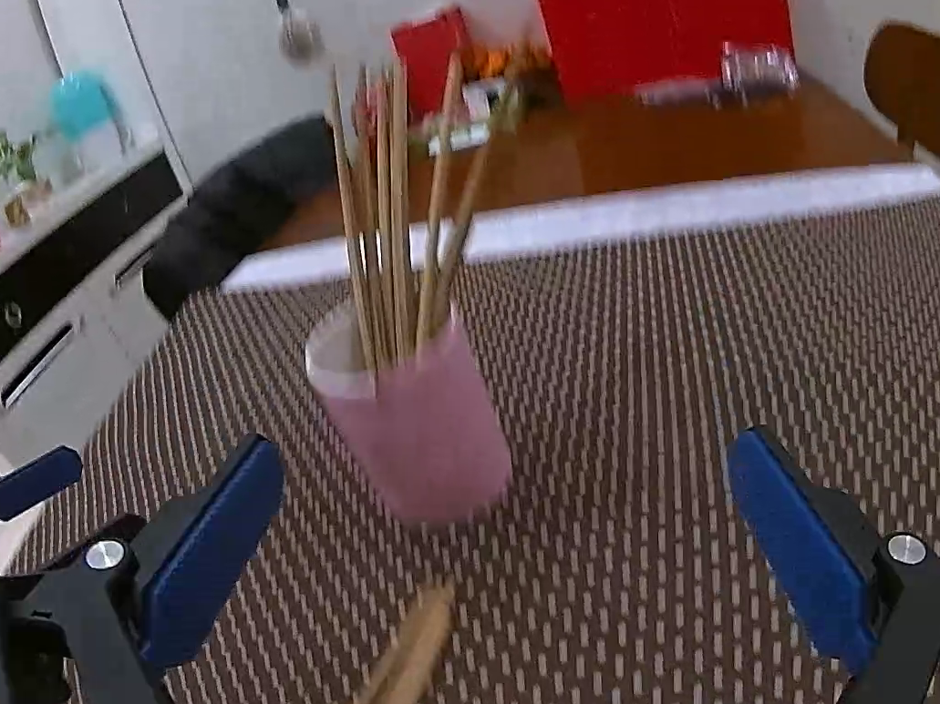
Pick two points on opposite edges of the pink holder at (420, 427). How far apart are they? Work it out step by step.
Real size ≈ 7.7 cm
Edge pixels: (341, 436), (483, 382)
Size in the image = sqrt((483 - 341)^2 + (436 - 382)^2) = 152 px
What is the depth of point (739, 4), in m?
0.76
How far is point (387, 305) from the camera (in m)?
0.29
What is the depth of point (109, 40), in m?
1.16
